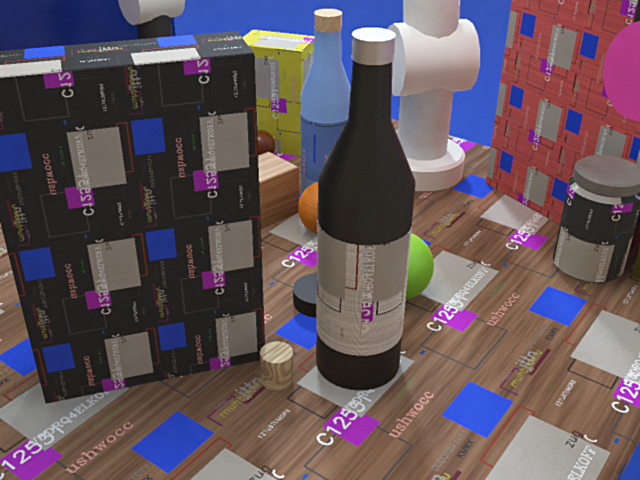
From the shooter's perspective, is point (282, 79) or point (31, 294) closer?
point (31, 294)

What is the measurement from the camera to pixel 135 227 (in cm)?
58.1

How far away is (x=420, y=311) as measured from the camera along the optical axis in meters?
0.76

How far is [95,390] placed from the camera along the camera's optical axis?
2.134ft

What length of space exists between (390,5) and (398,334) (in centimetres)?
475.9

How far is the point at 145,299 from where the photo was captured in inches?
24.34

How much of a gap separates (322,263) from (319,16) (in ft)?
1.07

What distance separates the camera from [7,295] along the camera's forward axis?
770 millimetres

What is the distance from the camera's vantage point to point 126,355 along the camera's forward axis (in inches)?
25.26

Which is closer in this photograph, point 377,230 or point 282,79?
point 377,230

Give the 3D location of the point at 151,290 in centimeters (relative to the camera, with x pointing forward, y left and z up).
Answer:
(61.6, 13.6, -4.1)

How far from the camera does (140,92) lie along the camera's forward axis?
1.733 feet

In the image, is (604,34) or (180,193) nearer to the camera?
(180,193)

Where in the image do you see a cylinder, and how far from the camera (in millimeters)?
(276, 365), 643 millimeters

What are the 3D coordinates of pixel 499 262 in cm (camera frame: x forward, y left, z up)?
(83.1, -19.6, -2.5)

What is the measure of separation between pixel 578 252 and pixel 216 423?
1.341 ft

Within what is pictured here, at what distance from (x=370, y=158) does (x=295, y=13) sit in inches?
180.32

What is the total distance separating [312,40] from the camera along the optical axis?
39.49 inches
